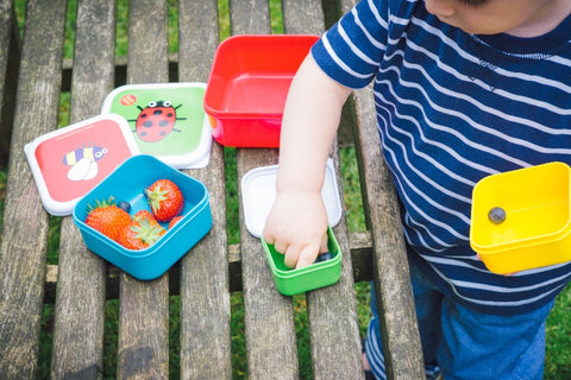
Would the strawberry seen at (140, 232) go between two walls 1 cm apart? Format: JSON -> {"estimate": false}
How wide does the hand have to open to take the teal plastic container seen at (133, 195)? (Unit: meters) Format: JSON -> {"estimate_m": 0.113}
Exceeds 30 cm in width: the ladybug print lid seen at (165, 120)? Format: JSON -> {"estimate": false}
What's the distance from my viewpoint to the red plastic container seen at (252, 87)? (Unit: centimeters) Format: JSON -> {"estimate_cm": 102.0}
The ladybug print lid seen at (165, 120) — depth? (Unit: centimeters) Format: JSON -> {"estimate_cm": 97.2}
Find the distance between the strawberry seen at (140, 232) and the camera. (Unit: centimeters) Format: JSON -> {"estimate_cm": 87.8}
